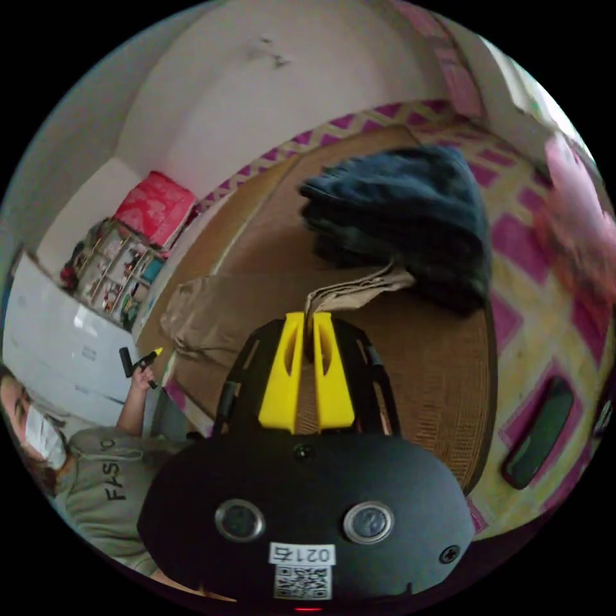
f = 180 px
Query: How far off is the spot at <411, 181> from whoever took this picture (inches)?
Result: Maybe 10 inches.
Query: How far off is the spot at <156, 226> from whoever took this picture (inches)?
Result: Maybe 69 inches.
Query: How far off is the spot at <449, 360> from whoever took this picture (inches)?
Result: Maybe 10 inches.
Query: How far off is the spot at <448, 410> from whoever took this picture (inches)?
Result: Maybe 8 inches.
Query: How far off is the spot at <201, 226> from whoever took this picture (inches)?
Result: Maybe 64 inches.
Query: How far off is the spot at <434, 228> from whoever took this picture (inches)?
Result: Maybe 9 inches.
